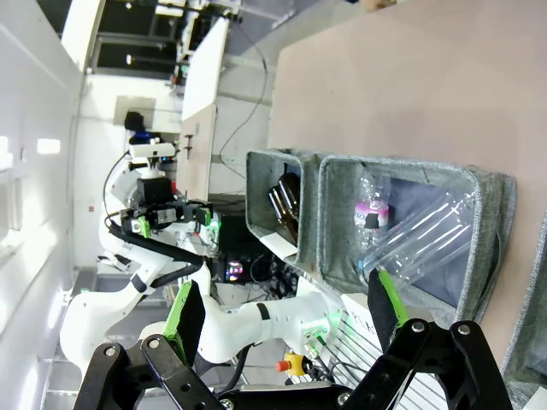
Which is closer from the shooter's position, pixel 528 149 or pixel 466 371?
pixel 466 371

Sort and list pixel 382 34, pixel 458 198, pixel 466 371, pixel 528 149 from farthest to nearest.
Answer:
pixel 382 34, pixel 458 198, pixel 528 149, pixel 466 371

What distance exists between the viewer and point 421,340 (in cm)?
8.9

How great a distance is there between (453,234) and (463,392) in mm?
397

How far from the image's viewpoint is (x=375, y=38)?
587 mm

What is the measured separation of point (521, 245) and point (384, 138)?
0.353 meters

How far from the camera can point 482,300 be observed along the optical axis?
1.098ft

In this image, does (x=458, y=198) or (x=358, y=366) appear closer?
(x=458, y=198)

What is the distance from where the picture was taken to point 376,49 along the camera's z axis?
0.590 meters

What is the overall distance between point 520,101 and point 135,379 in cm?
46.9

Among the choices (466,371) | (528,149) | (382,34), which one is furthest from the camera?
(382,34)

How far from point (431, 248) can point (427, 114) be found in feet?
0.740

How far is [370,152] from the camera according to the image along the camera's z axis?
0.630 m

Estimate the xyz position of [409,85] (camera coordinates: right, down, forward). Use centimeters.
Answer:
(26.1, -23.7, 49.9)

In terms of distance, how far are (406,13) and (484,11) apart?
20.3 cm

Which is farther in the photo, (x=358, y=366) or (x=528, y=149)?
(x=358, y=366)

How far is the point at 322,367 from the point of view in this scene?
2.427 ft

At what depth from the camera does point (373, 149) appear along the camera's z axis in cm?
62.2

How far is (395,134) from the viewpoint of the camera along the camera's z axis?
0.548 m

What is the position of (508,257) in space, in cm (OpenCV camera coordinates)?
(31.2, 5.5, 31.5)

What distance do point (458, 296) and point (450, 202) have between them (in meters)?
0.141

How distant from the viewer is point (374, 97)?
0.606 meters

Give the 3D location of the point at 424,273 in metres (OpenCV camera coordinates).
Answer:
(0.253, 0.095, 0.454)
